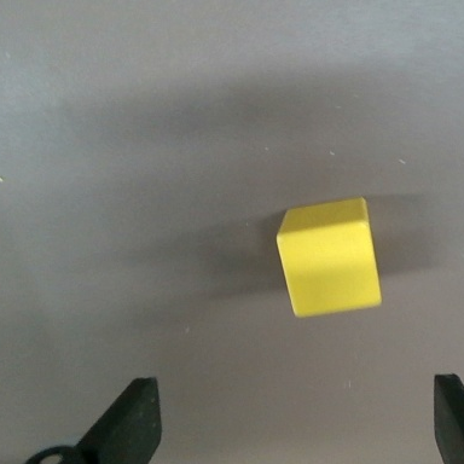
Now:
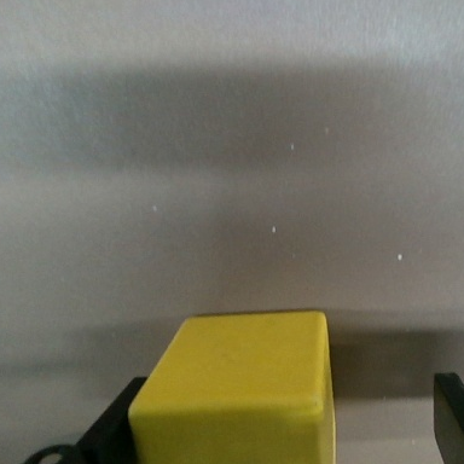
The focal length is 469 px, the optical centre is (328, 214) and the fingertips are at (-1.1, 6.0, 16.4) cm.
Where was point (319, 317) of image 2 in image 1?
[361, 200]
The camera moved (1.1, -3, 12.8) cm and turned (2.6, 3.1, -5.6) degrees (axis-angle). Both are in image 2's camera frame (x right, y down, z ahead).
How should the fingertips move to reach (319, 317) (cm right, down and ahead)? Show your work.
Same point in image 1: (361, 200)
Lens distortion: small
Corrected for the turn = (361, 200) rotated by (-2.6, -3.1, 5.6) degrees = (336, 223)
Parallax in y = 223 − 317 = -94 px
Pixels from centre = 223 − 214 = 9 px
Depth = (focal length × move down − pixels from centre × move ahead) ÷ parallax = (469 × (-3) − 9 × 12.8) ÷ (-94) = (-1407 − 115.2) ÷ (-94) = -1522.2 ÷ (-94) = 16.2 cm
Right of the camera = (x − centre x) × depth ÷ focal length = (319 − 328) × 16.2 ÷ 469 = -0.3 cm
Down from the camera = (y − centre y) × depth ÷ focal length = (317 − 214) × 16.2 ÷ 469 = 3.6 cm
From the fingertips = (right, down, depth) − fingertips = (-0.3, 3.6, 16.2) − (-1.1, 6.0, 16.4) = (0.8, -2.4, -0.2) cm
If I closed now, would that point be between the fingertips? no
